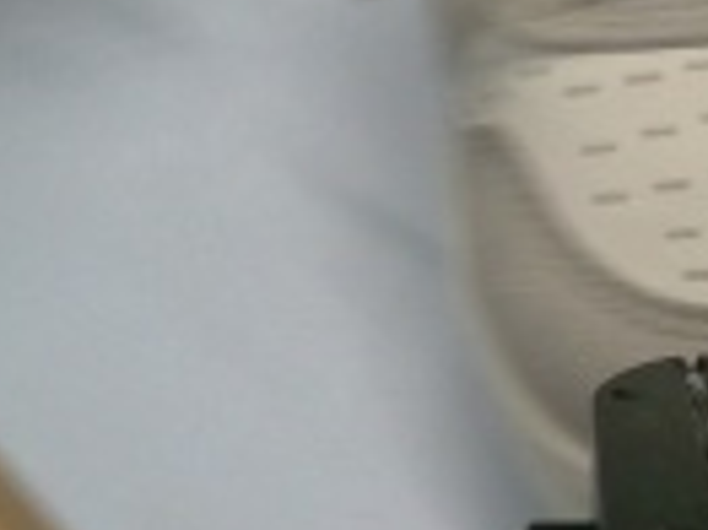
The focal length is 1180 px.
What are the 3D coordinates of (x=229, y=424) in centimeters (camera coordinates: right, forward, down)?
(-1.6, 16.5, 2.2)

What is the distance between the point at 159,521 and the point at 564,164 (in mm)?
70

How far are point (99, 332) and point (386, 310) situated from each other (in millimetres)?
44

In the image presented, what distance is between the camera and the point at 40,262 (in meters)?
0.200

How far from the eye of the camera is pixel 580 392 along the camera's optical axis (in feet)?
0.378

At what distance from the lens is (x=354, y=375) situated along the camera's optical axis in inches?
6.48

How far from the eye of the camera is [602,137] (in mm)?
138

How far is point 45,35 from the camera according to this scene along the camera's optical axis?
0.248 m

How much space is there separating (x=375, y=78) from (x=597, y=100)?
7.1cm

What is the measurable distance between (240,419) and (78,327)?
3.5 cm

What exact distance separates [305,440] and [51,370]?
4.4cm

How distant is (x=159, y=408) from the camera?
0.171 m

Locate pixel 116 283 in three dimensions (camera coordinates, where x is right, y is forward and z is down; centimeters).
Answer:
(-3.5, 19.2, 0.4)

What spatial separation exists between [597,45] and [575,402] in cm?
5.6

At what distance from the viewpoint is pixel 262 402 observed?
6.53 inches

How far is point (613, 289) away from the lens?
0.388 feet

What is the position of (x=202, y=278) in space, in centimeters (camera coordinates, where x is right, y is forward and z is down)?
(-2.2, 18.7, 0.3)

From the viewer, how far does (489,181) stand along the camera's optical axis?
14.9cm
